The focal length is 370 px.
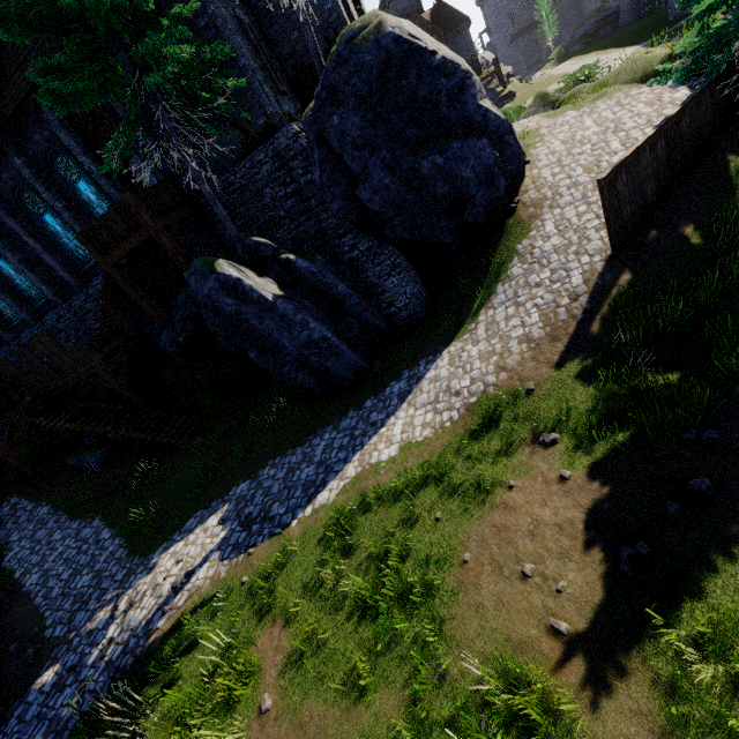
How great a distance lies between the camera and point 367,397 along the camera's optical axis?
1260cm

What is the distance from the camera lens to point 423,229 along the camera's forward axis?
13.1 meters

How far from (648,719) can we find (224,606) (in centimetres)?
809

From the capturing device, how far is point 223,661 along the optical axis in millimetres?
7699

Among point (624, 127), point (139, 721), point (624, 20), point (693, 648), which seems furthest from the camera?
point (624, 20)

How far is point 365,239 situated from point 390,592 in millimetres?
11402

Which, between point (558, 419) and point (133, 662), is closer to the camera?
point (558, 419)

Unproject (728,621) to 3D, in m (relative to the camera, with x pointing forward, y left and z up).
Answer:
(4.23, -4.10, -2.89)

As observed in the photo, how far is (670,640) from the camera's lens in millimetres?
4539

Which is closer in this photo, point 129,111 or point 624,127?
point 129,111

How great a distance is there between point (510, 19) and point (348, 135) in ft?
267

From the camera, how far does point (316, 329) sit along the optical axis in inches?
496

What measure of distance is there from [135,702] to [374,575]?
566 cm

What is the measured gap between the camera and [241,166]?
14227 mm

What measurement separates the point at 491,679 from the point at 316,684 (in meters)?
3.30

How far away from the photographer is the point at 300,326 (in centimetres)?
1234

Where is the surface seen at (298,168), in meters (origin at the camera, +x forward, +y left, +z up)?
(13.29, 2.55, 7.25)

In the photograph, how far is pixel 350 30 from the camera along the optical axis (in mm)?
9766

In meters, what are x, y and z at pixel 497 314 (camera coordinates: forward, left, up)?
(11.16, -3.86, 1.66)

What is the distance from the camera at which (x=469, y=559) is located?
6715 mm

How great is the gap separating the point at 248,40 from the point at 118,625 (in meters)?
18.9

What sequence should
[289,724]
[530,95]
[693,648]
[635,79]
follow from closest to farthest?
[693,648], [289,724], [635,79], [530,95]

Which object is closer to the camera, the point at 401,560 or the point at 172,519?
the point at 401,560
